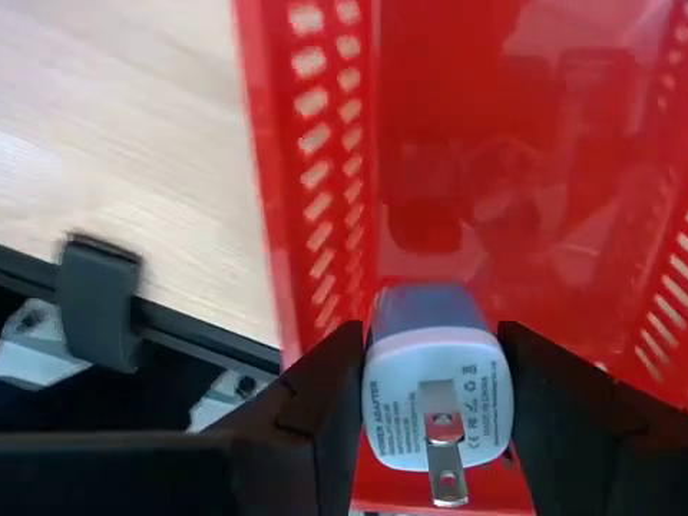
> What depth would a depth sensor at the camera report for the surface at 426,25 (centimeters)? A rough figure will do.
12
> What depth would a depth sensor at the camera report for the red basket near 553,171 (centimeters)? A rough figure will do.
13
> What depth would a depth sensor at the camera report for the surface at 194,291 (centimeters)? A rough figure will do.
18
> What depth would a depth sensor at the camera report for the surface at 549,308 (centimeters)? A rough figure will do.
16
> What depth would a depth sensor at the camera report for the white plug near 435,404 (centimeters)? A rough figure will do.
8
